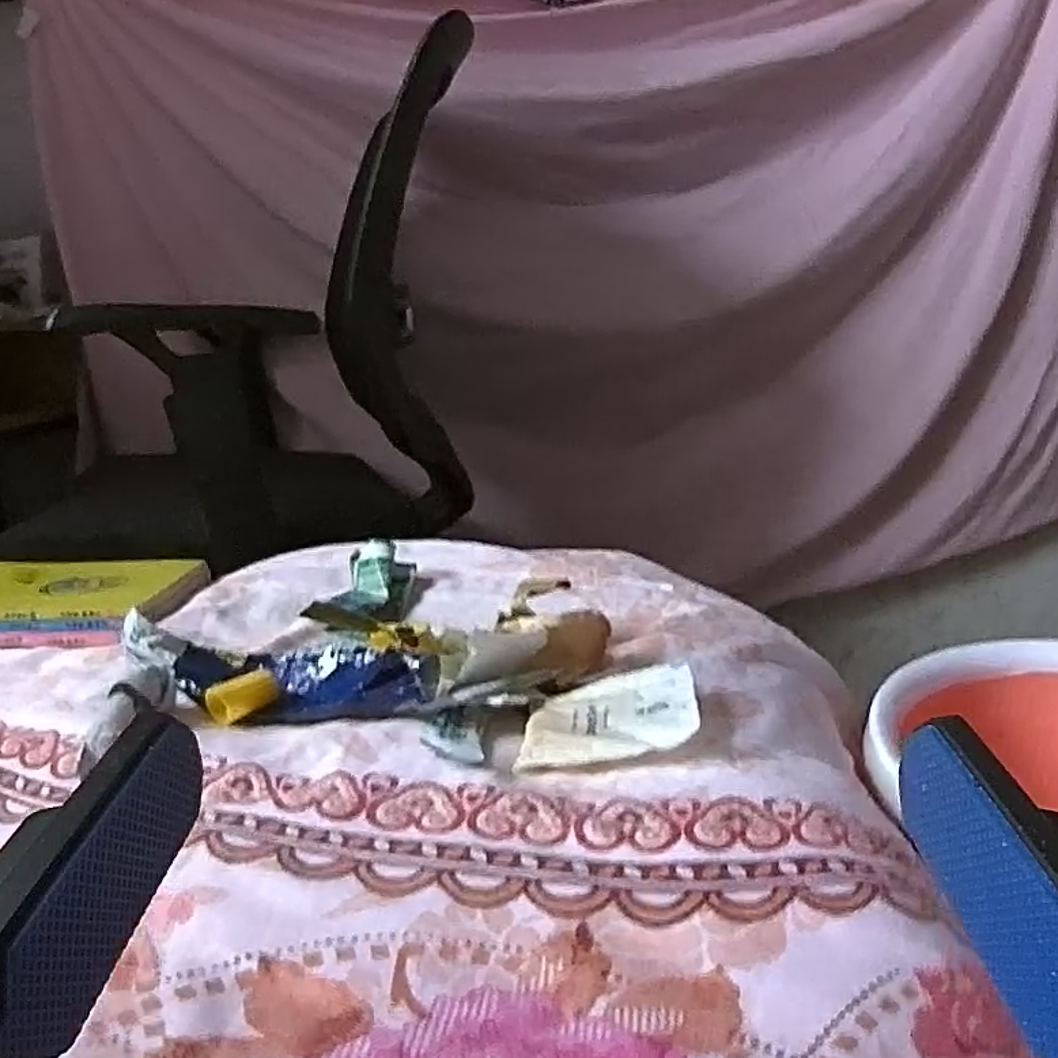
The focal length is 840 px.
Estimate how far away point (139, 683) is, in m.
0.288
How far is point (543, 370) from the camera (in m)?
1.168
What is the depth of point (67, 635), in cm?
39.3
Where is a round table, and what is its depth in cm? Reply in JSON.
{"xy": [550, 929], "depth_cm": 19.2}
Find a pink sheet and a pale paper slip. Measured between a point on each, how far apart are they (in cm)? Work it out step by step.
Pink sheet: pixel (631, 249), depth ≈ 114.8 cm
Pale paper slip: pixel (618, 718), depth ≈ 30.1 cm
Offset in the image plane ≈ 42.1 cm
Depth offset = 114.8 - 30.1 = 84.7 cm
Straight-line distance = sqrt(offset in the image plane^2 + depth offset^2) = sqrt(42.1^2 + 84.7^2) = 94.6 cm
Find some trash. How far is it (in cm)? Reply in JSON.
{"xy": [414, 671], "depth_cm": 31.1}
